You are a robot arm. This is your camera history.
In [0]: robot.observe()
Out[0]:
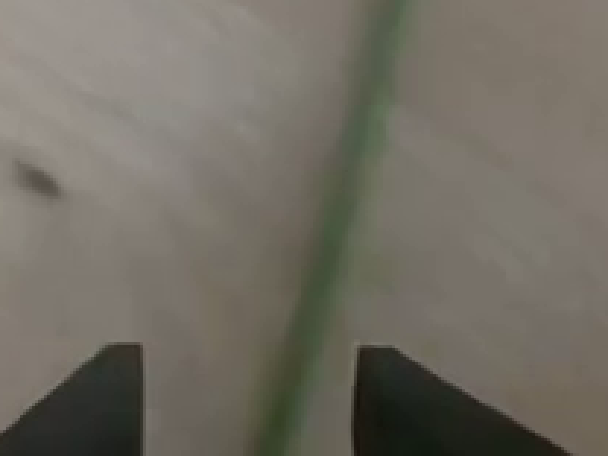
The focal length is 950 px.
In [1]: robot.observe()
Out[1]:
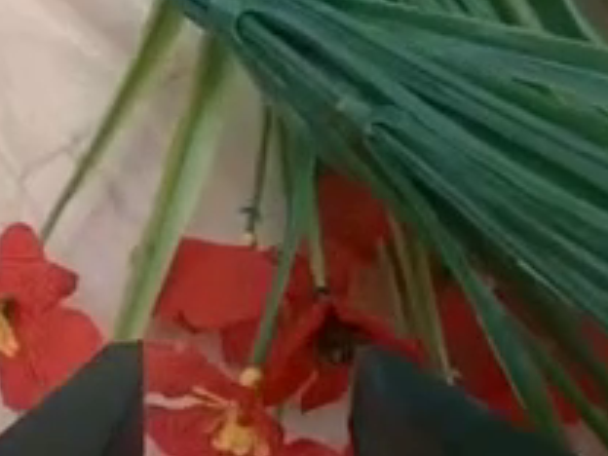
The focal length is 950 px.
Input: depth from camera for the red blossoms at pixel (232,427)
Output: 16 cm
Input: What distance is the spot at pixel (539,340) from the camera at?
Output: 15 cm
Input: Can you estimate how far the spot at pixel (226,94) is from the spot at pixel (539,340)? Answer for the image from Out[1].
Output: 7 cm
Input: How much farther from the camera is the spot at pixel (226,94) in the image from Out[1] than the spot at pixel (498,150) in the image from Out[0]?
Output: 6 cm
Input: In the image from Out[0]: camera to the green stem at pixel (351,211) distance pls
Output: 12 cm
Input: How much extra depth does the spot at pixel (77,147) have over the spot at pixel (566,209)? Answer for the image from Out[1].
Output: 3 cm
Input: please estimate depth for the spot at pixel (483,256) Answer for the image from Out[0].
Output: 13 cm
